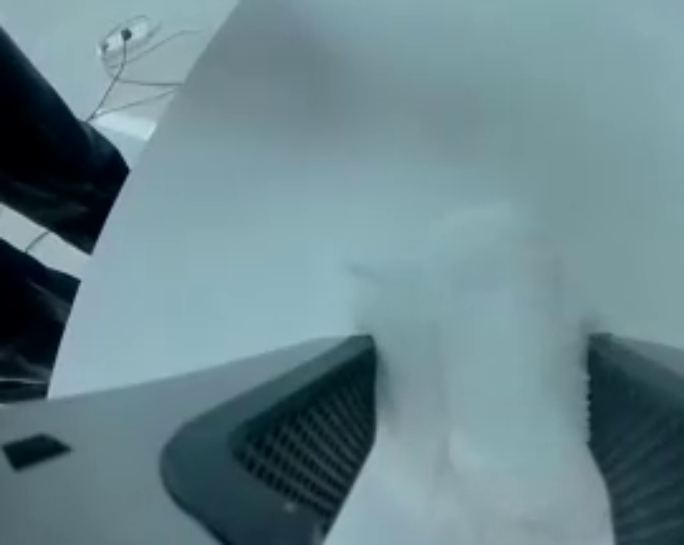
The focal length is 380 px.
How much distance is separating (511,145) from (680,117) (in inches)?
3.75

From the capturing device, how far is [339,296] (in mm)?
141

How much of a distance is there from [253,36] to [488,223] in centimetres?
14.1

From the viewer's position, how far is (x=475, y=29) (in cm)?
15.1

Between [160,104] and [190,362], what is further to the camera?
[160,104]

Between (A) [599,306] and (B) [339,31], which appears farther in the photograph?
(B) [339,31]

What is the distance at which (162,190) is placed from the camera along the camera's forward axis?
158 millimetres

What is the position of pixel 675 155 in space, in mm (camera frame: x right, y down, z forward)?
(148, -46, 124)

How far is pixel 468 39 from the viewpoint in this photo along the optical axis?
0.150 metres

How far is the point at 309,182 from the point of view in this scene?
150mm

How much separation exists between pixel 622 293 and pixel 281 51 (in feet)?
0.595

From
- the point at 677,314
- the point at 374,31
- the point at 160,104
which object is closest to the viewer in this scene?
the point at 677,314

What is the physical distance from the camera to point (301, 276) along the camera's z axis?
14.4cm

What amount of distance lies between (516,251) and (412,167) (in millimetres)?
52

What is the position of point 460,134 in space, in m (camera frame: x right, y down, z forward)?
(0.046, -0.055, 0.143)

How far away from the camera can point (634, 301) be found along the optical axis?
12.1 cm

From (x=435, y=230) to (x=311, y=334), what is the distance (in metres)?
0.057

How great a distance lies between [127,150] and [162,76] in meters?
0.245

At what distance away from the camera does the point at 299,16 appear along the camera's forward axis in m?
0.166

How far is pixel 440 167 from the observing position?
0.468 feet

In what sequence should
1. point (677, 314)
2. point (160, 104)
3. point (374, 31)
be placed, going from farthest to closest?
point (160, 104), point (374, 31), point (677, 314)

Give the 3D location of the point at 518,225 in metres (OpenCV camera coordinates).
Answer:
(0.065, -0.015, 0.133)

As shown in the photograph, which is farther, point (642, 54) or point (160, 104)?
point (160, 104)
